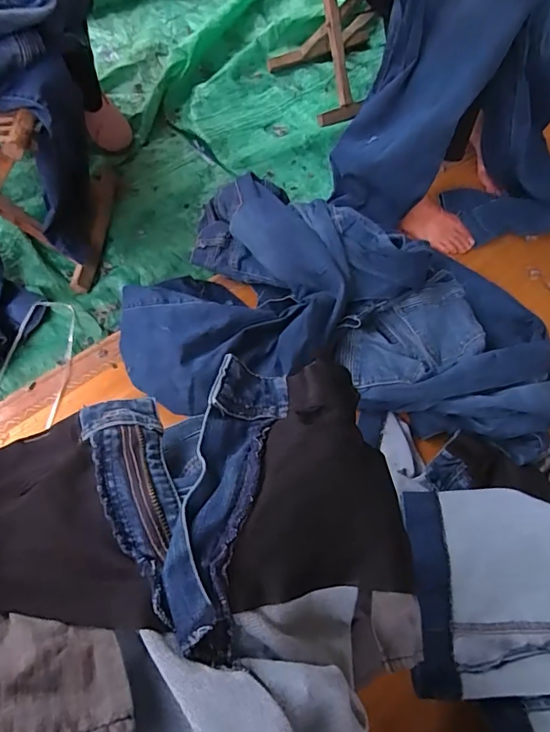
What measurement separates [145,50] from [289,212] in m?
0.785

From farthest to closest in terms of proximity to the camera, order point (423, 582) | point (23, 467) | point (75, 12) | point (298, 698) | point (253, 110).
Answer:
point (253, 110) > point (75, 12) > point (423, 582) > point (23, 467) > point (298, 698)

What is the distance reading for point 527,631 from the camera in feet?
1.805

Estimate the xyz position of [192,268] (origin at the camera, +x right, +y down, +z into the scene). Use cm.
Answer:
(-16.1, -18.9, 91.3)

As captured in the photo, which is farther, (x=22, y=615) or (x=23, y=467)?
(x=23, y=467)

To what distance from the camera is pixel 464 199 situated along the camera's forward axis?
1.012m

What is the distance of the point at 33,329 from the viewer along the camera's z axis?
0.837 meters

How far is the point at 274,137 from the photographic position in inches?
43.97

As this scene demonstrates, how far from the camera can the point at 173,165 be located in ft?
3.496

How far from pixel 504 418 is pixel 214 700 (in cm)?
64.1

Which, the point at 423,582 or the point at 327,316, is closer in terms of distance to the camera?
the point at 423,582

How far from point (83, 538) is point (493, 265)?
0.948 meters

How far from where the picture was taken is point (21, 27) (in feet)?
2.073

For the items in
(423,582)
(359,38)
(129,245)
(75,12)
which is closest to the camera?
(423,582)

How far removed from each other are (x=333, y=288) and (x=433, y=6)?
0.453m

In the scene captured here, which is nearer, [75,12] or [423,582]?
[423,582]

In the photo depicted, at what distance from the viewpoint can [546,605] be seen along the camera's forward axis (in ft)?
1.817

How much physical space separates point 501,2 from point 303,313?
0.519 m

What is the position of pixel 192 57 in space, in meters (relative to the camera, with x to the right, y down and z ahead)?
(-0.207, -0.776, 1.198)

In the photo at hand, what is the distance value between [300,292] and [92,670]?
0.631 meters

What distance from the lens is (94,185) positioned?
0.973 m

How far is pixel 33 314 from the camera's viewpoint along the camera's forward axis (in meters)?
0.829

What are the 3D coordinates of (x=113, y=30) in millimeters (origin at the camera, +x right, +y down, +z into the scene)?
(-446, -926, 1318)
